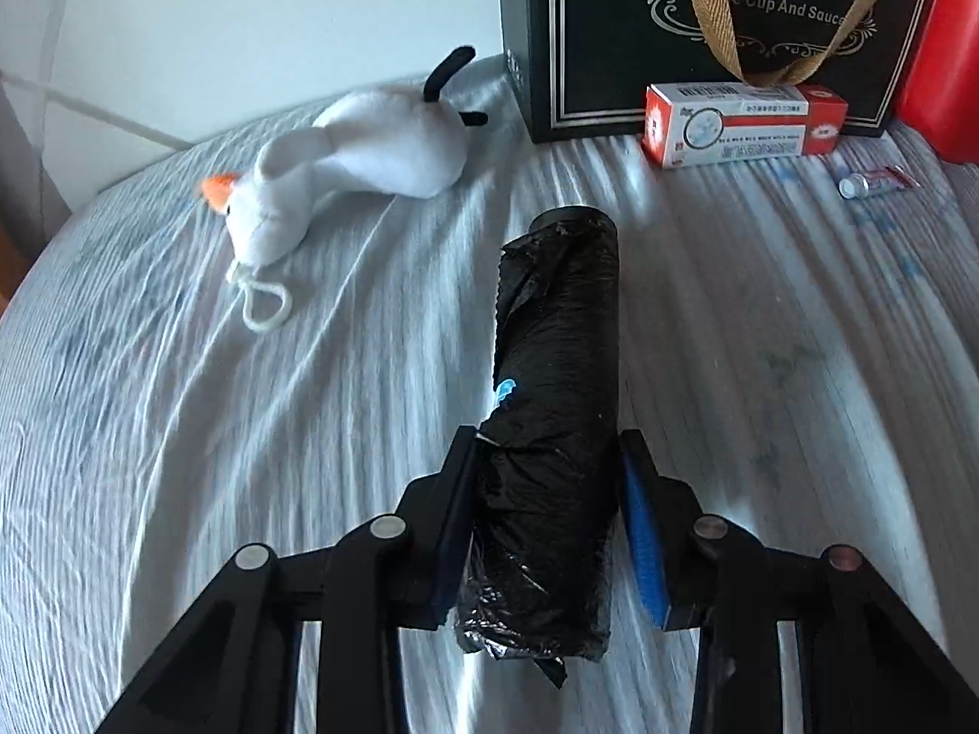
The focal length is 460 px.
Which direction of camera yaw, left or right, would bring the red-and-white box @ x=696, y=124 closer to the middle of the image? Right
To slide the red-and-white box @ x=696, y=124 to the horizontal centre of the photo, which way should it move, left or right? Left
